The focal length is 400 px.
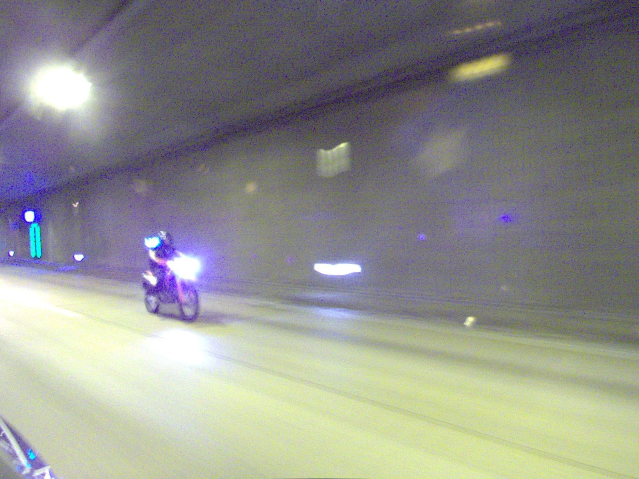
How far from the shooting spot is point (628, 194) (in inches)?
249

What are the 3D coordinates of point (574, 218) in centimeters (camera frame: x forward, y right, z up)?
(683, 440, 35)

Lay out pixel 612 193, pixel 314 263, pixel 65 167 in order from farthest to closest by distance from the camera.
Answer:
1. pixel 65 167
2. pixel 314 263
3. pixel 612 193

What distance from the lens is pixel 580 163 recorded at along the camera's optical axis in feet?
22.1

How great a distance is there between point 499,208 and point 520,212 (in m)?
0.37

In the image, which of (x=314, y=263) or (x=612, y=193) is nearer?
(x=612, y=193)

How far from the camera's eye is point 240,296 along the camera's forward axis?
11.4 metres

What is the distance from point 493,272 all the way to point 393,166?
311 cm

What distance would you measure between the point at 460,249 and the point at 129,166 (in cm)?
1537

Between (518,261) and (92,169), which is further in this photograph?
(92,169)

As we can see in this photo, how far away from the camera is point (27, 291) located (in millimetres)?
14337

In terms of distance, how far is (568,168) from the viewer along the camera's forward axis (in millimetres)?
6842

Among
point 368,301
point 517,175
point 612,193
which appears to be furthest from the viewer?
point 368,301

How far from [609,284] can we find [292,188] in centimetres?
770

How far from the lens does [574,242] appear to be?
6.82m

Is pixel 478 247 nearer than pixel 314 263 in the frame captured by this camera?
Yes

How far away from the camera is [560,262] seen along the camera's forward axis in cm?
699

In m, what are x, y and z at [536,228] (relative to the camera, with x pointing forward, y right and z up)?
(7.22, 3.96, 0.20)

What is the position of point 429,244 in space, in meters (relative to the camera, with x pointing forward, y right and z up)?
(8.66, 2.40, -0.11)

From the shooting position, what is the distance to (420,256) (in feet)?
28.9

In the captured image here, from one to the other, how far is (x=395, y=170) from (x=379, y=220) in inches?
47.1

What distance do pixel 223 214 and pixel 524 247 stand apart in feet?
31.3

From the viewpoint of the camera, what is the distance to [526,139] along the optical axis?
7325 millimetres
